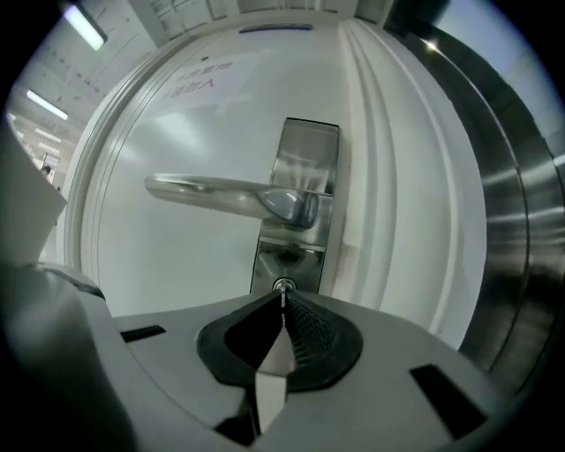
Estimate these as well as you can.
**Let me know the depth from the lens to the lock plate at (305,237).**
Roughly 0.119 meters

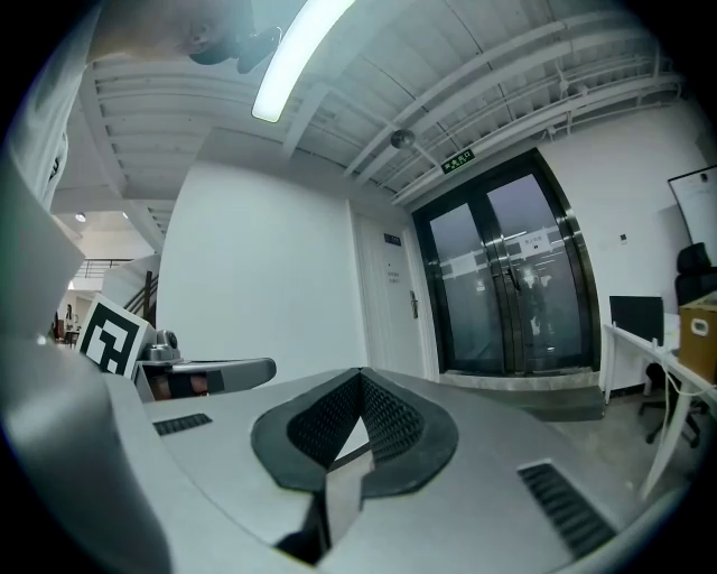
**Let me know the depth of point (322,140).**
Roughly 1.310 meters

